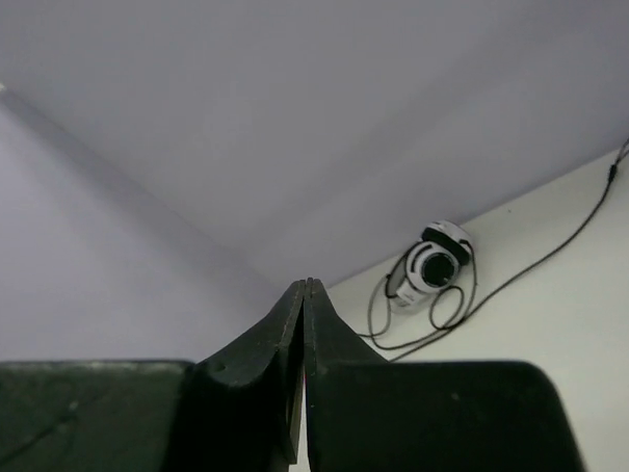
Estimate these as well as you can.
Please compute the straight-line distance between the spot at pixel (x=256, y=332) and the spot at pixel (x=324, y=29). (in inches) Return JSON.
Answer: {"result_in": 27.0}
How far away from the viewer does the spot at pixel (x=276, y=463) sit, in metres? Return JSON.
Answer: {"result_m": 0.074}
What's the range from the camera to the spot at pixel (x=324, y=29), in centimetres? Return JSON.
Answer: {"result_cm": 67.7}
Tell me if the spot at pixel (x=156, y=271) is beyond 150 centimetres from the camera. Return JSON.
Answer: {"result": false}
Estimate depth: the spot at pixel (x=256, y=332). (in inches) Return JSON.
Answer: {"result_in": 3.8}
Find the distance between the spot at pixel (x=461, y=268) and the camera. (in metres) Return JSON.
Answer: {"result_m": 0.768}
